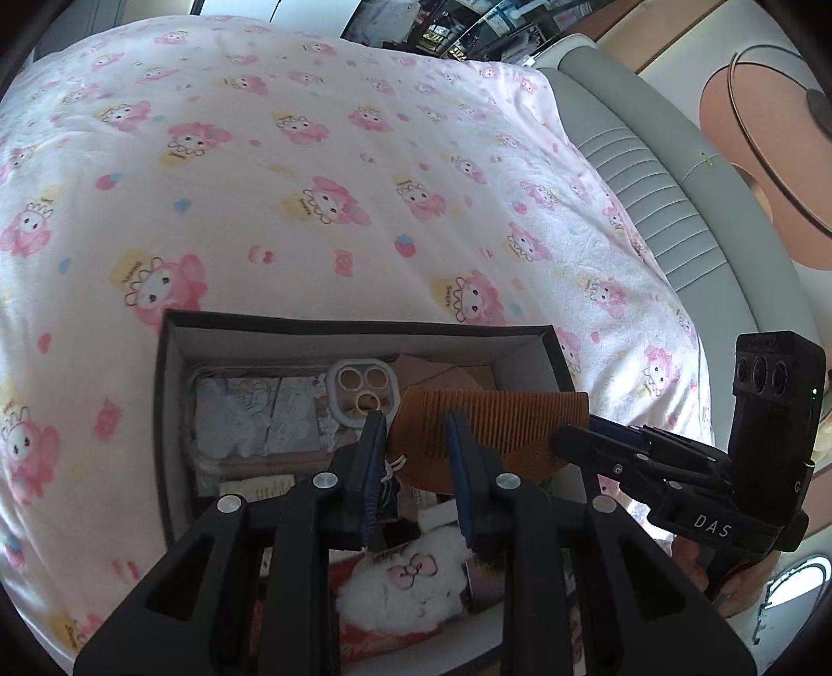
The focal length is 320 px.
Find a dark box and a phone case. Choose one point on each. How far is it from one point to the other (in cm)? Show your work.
Dark box: pixel (172, 395), depth ~ 13.8 cm
Phone case: pixel (359, 390), depth ~ 21.3 cm
Difference across the image ~ 9.6 cm
Depth difference = 21.3 - 13.8 = 7.5 cm
Distance = sqrt(difference across the image**2 + depth difference**2) = sqrt(9.6**2 + 7.5**2) = 12.2 cm
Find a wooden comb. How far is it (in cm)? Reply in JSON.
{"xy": [494, 421], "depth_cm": 14.1}
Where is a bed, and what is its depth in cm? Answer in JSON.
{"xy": [312, 182], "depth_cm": 33.3}
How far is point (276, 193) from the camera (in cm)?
29.9
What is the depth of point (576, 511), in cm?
6.7
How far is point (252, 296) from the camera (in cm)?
24.6
